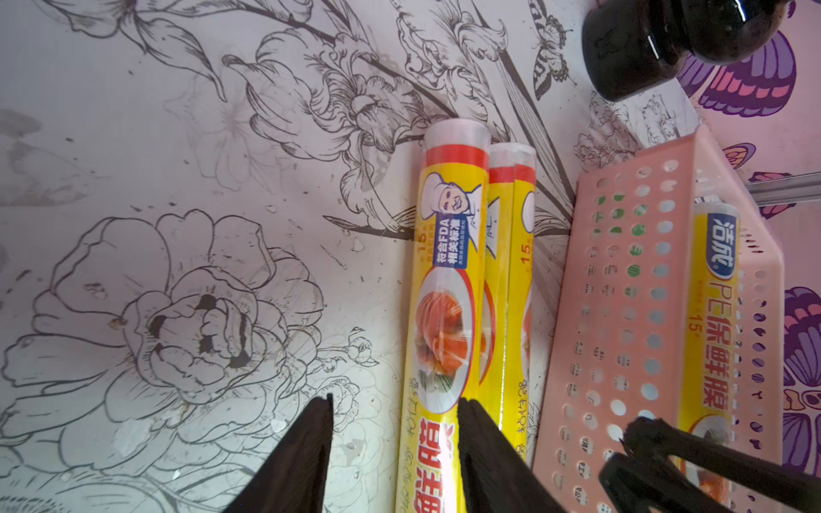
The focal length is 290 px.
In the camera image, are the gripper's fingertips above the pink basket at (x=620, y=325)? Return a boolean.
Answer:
False.
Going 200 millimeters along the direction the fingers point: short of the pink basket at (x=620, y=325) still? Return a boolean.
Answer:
False
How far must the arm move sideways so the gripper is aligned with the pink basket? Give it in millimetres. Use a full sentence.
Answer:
Lining my fingers up with the pink basket takes a sideways move of 156 millimeters to the right.
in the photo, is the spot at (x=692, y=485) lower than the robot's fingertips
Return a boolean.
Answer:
True.
